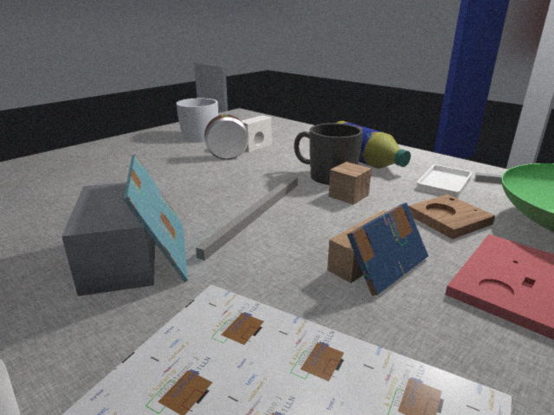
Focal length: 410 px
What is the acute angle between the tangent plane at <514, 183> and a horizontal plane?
~47°.
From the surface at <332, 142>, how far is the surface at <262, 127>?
~24.4 centimetres.
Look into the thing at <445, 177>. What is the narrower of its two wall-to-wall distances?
~6.3 centimetres.
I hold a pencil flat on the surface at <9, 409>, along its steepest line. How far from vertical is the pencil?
~3°.
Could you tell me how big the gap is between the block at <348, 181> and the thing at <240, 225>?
~6.3 centimetres.
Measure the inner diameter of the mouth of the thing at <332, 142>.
~8.1 centimetres.
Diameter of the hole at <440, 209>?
~4.1 centimetres.
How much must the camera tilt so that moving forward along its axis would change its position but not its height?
~26°.
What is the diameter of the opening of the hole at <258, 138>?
~3.1 centimetres.
